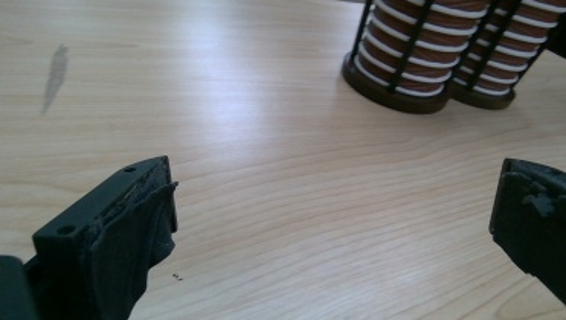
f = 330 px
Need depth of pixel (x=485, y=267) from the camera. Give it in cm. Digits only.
16.9
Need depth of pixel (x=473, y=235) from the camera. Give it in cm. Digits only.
18.6
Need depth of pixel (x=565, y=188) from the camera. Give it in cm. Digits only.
6.8
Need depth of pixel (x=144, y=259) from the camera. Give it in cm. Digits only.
7.7
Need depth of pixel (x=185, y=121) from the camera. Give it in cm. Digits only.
21.5
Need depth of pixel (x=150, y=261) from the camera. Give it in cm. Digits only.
8.1
